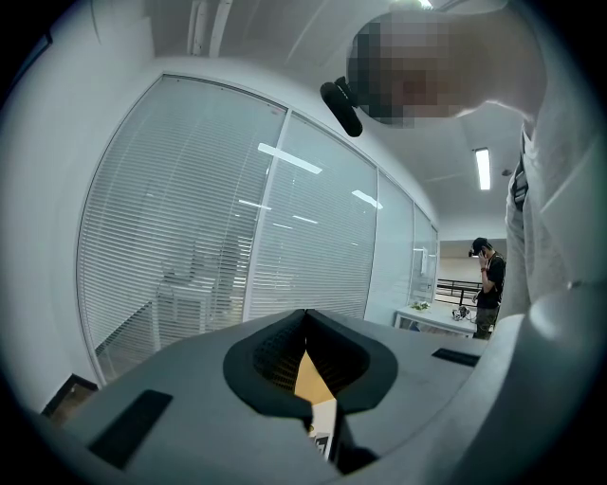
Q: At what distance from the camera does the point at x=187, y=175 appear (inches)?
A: That's 26.0in.
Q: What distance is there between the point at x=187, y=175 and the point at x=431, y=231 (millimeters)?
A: 3992mm or so.
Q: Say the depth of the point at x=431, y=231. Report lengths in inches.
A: It's about 101.0in away.
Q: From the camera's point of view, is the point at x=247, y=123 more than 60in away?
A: no
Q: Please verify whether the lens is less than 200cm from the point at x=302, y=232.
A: yes
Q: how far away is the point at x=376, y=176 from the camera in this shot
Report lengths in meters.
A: The depth is 1.504m.
